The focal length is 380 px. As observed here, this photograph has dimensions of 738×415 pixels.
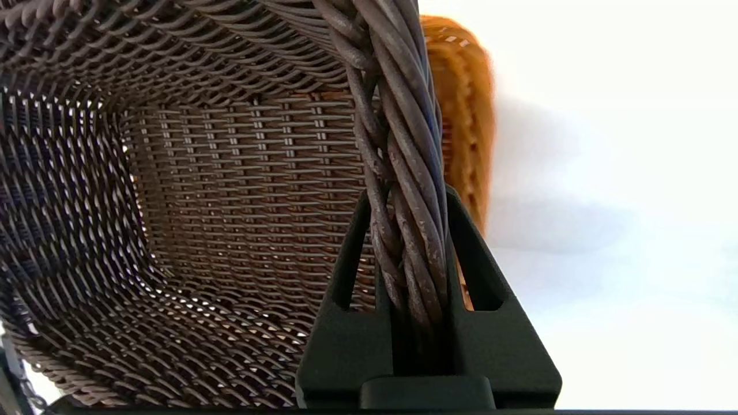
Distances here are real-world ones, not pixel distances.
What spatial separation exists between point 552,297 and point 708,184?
13.2 cm

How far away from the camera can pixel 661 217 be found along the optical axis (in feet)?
0.85

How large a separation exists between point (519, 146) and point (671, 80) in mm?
103

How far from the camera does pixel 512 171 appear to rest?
282mm

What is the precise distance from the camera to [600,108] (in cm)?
25.2

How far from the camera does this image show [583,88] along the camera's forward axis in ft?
0.83

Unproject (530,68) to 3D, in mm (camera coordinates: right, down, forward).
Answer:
(141, -109, 259)

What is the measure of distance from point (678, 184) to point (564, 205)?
7.5 centimetres

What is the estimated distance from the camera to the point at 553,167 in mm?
274

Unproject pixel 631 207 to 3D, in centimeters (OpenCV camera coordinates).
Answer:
(22.1, -0.9, 26.4)

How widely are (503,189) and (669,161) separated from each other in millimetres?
113

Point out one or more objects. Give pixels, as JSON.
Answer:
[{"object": "orange-tan basket", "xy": [461, 116]}]

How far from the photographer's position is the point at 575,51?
0.25 metres

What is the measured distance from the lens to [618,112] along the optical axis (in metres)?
0.25

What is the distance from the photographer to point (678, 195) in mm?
252
